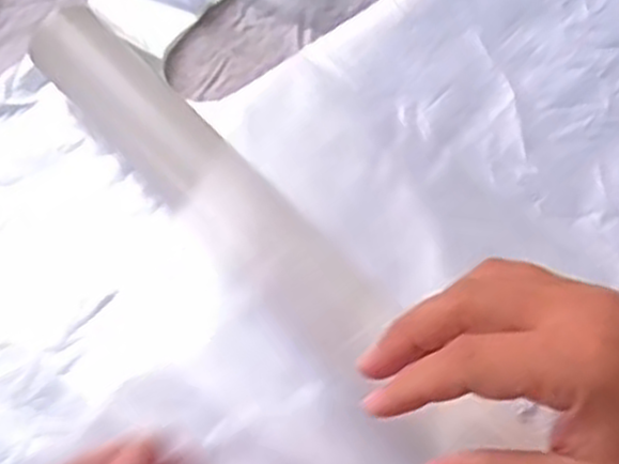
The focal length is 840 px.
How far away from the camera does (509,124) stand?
41.7 centimetres

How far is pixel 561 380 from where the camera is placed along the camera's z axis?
0.238 metres

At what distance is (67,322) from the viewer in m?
0.392

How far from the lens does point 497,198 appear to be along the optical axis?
39.8cm

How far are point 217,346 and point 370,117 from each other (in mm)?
136

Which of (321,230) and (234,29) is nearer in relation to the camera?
(321,230)

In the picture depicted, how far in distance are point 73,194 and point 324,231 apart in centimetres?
12.8

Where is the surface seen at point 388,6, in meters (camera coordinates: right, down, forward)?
(0.042, -0.117, 0.447)

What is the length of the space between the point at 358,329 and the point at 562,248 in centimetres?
10.5

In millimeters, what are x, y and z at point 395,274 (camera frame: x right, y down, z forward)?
(39, 19, 376)

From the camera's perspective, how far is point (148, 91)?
0.405 m

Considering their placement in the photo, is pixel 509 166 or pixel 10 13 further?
pixel 10 13

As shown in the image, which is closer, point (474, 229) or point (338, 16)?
point (474, 229)

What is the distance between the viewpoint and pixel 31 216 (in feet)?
1.371

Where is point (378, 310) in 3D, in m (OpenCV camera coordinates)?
(0.031, 0.035, 0.366)

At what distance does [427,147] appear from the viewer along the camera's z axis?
0.413 meters

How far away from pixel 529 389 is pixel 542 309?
1.05 inches

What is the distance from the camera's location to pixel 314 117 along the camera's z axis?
0.419m

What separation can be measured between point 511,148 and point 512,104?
0.025 meters

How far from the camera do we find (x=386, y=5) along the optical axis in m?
0.447

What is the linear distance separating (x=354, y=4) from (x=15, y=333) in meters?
0.236
